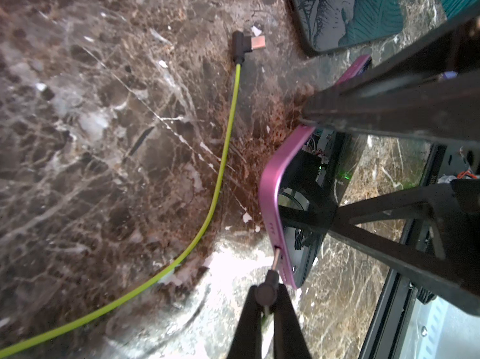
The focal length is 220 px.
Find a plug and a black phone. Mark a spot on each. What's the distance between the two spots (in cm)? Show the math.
Plug: pixel (244, 43), depth ≈ 13.1 cm
Black phone: pixel (343, 16), depth ≈ 18.6 cm
Offset in the image plane ≈ 9.4 cm
Depth offset = 18.6 - 13.1 = 5.5 cm
Straight-line distance = √(offset in the image plane² + depth offset²) = √(9.4² + 5.5²) = 10.9 cm
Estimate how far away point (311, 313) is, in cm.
16.0
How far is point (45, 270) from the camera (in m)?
0.087
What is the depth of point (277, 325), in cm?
7.1
